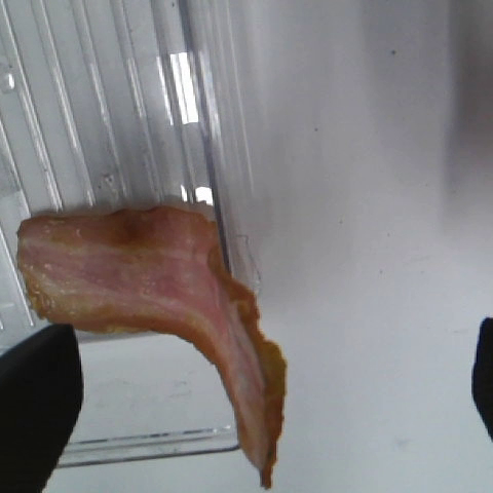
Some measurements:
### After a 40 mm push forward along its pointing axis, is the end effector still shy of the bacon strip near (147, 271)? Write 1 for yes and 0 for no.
1

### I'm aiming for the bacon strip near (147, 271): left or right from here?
left

